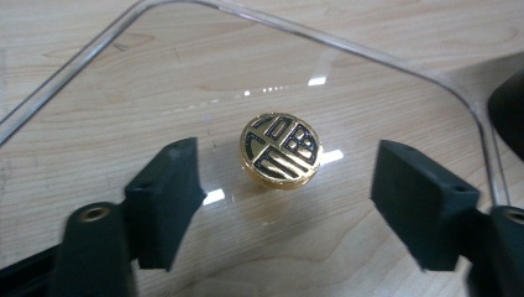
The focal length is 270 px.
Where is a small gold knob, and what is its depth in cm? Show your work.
Position in the image: (281, 149)
Opposite edges: (240, 150), (320, 150)
Span in the image = 320 - 240 = 80 px
Actual span: about 3.2 cm
Distance = focal length * actual span / span in the image = 270 * 3.2 / 80 = 10.8 cm
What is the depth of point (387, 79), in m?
0.188
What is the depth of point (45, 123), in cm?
13.2
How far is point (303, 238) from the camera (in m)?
0.121
